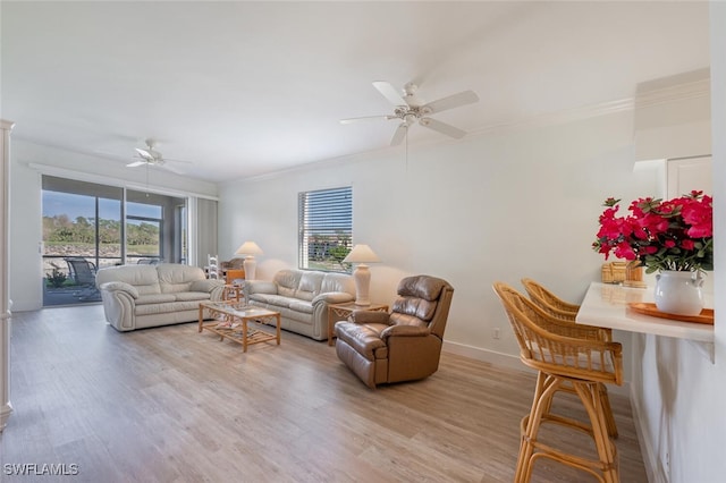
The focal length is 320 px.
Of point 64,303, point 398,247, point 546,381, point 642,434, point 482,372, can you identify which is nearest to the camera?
point 546,381

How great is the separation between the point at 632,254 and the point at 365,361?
2.29 meters

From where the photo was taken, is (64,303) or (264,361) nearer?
(264,361)

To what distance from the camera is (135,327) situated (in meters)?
4.64

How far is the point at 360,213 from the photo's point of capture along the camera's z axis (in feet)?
17.1

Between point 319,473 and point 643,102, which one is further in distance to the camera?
point 643,102

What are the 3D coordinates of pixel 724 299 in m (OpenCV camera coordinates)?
(0.96, 0.15, 0.84)

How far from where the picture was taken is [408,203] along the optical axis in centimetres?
461

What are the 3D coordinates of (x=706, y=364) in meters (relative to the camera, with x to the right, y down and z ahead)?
(1.13, 0.40, 1.04)

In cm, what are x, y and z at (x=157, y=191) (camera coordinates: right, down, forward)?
(-453, -111, 696)

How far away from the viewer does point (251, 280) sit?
607cm

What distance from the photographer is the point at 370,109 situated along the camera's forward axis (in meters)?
3.47

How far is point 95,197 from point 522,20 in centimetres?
759

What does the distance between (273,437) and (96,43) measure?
3257 mm

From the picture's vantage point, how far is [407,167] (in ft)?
15.2

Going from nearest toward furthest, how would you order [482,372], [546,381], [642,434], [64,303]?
[546,381]
[642,434]
[482,372]
[64,303]

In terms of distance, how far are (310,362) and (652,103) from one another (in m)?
4.20

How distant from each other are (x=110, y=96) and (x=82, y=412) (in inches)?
120

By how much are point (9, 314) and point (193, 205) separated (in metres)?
5.66

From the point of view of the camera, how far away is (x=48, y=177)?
572 cm

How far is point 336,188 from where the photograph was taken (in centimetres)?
561

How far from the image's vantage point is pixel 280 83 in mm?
2969

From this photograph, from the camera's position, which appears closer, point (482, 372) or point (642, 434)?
point (642, 434)
